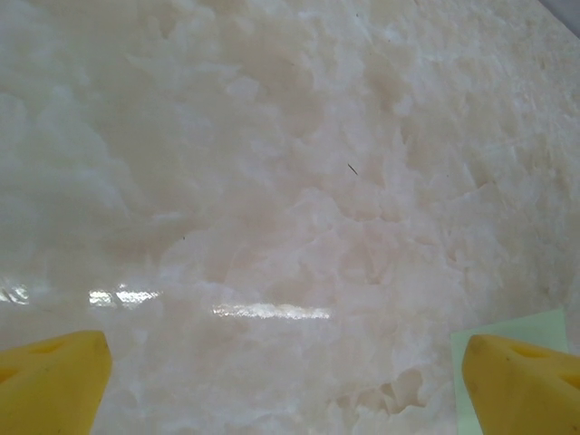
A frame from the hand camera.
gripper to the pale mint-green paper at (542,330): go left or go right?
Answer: Right.
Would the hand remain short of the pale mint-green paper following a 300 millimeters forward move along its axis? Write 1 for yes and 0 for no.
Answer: 0
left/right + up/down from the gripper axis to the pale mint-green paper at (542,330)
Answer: Right: 246 millimeters, then down: 172 millimeters.
